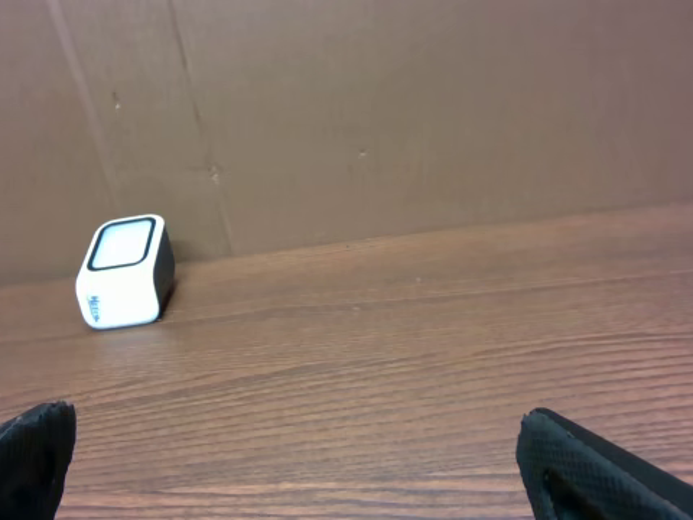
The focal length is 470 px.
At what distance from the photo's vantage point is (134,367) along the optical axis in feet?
1.42

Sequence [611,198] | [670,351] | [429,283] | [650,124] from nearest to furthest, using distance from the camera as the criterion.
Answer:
[670,351] → [429,283] → [650,124] → [611,198]

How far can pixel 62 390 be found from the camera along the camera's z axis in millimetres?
410

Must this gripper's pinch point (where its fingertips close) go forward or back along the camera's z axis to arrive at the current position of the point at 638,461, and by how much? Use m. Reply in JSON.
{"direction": "back", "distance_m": 0.021}

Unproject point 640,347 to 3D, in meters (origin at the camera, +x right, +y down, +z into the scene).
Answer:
(0.227, 0.068, 0.389)

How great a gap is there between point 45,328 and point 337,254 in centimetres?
36.5

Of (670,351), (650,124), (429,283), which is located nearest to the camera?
(670,351)

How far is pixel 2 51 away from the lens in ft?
1.72

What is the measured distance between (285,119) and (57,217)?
0.35 meters

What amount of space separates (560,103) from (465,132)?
111mm

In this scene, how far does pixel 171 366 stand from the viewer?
0.43 m

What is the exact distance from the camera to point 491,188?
2.036 feet

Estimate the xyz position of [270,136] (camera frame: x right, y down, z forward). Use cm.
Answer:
(-9.6, -15.5, 58.2)

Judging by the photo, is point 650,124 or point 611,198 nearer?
point 650,124

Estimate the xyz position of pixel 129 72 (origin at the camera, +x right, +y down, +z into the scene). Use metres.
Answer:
(-0.264, -0.228, 0.542)

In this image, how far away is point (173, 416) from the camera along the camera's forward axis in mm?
367

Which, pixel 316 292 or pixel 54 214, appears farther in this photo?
pixel 54 214

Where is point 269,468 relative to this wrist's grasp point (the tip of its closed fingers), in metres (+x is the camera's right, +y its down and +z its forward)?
(-0.042, 0.107, 0.220)

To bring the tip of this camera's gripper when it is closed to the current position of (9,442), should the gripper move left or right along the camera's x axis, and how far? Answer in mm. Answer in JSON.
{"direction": "left", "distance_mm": 44}

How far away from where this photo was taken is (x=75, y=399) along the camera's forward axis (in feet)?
1.31

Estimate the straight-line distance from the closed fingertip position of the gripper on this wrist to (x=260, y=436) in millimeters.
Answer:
269

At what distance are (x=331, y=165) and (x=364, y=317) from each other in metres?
0.22

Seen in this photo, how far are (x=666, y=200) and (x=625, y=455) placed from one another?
673mm

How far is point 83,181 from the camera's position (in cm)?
59.7

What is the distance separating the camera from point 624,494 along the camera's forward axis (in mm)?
70

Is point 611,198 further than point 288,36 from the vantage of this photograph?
Yes

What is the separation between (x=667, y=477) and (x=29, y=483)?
0.10 meters
